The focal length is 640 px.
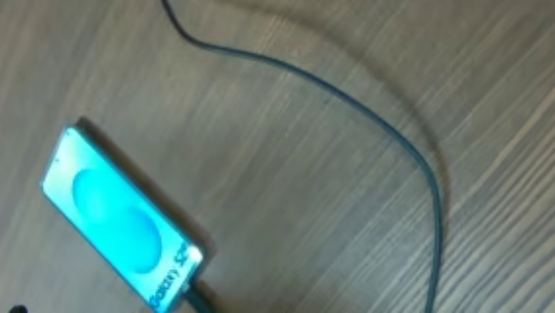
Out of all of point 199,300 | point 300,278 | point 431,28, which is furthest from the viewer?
point 199,300

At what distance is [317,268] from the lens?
0.403 metres

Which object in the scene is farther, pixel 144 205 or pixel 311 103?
pixel 144 205

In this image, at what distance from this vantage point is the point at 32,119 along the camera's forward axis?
0.516 m

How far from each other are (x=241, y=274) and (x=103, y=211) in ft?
0.388

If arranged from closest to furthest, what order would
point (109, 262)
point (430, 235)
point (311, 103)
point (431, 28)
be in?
point (431, 28) → point (430, 235) → point (311, 103) → point (109, 262)

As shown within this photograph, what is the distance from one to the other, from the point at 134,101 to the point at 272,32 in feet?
0.404

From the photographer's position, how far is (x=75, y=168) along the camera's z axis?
0.488 meters

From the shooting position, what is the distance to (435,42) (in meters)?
0.338

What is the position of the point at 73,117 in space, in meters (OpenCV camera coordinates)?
(-0.150, -0.030, 0.492)

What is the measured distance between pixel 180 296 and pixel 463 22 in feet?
0.885

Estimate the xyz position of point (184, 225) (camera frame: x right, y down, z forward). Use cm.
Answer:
(-6.3, 4.7, 45.4)

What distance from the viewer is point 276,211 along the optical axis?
0.412 m

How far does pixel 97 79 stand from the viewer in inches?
18.61

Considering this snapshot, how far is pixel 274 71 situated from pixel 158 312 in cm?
19.8

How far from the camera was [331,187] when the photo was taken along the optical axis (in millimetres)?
388

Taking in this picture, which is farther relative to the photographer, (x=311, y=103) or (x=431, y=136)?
(x=311, y=103)

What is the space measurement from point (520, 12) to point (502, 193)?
9.6 centimetres

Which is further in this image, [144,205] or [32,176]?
[32,176]

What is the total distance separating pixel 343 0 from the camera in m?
0.362

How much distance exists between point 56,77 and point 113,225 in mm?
119

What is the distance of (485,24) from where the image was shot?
32.2 centimetres

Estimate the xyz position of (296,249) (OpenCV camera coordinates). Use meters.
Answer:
(0.013, 0.058, 0.409)
